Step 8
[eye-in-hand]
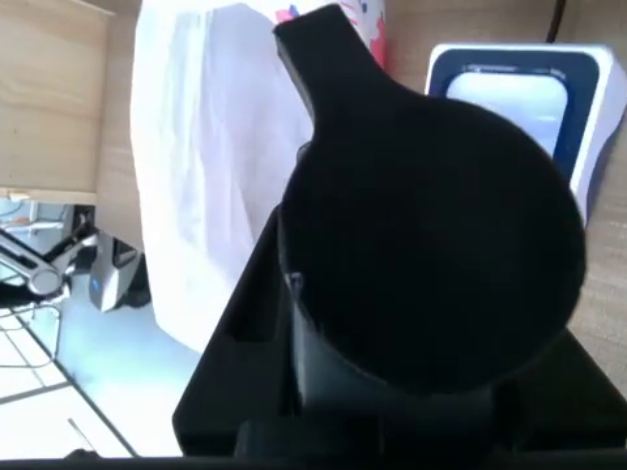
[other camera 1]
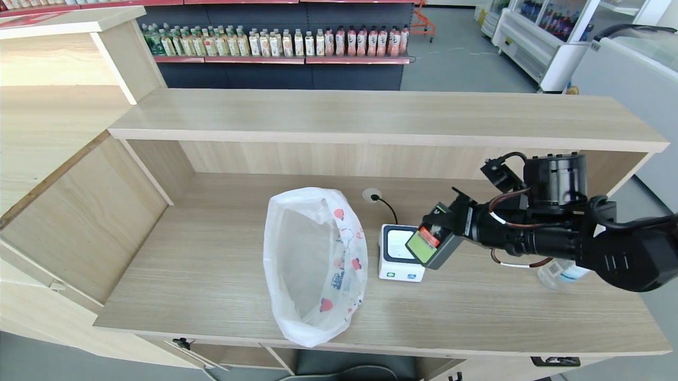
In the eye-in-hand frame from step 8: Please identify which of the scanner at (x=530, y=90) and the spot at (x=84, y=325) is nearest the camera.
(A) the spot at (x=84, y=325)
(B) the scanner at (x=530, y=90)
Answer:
B
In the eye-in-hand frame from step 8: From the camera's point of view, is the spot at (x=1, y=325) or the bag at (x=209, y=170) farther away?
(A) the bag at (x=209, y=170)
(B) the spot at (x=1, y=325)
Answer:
B
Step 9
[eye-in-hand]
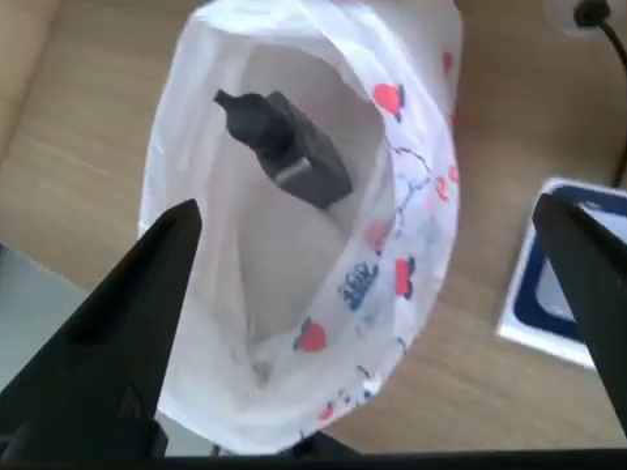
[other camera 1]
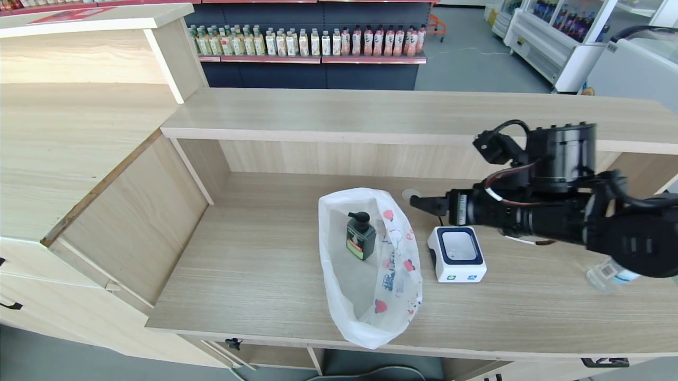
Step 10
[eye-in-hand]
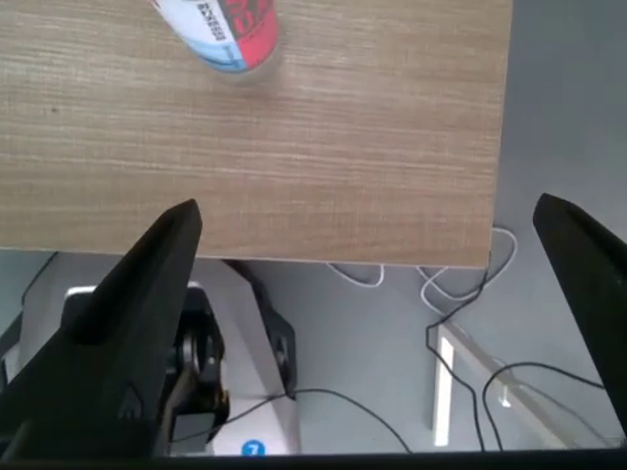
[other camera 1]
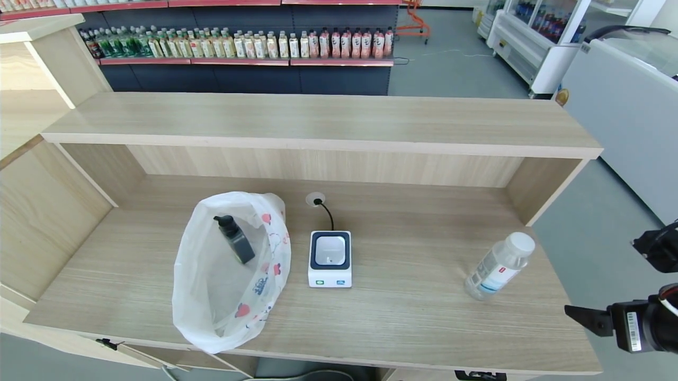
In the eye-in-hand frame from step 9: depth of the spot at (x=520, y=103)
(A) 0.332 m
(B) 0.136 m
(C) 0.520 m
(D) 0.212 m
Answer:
A
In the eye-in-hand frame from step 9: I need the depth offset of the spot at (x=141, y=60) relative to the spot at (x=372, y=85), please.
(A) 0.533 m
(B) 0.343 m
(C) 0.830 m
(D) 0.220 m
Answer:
D
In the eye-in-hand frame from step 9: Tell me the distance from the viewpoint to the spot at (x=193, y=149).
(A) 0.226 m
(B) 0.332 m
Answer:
B
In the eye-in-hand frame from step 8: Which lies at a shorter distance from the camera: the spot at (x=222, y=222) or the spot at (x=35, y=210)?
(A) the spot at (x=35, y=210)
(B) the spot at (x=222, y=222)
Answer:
B
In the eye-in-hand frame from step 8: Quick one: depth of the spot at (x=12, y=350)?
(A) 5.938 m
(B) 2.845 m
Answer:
B
